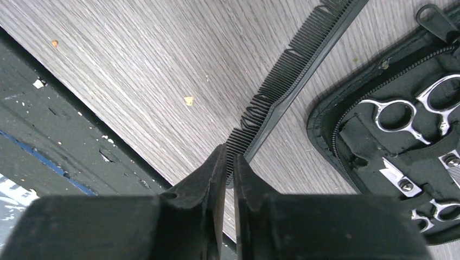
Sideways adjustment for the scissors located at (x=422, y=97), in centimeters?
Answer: 12.2 centimeters to the right.
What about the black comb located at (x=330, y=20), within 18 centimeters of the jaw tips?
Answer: Yes.
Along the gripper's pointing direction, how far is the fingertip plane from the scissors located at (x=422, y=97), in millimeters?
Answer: 26 millimeters.
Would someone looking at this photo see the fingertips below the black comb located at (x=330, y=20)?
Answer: Yes.
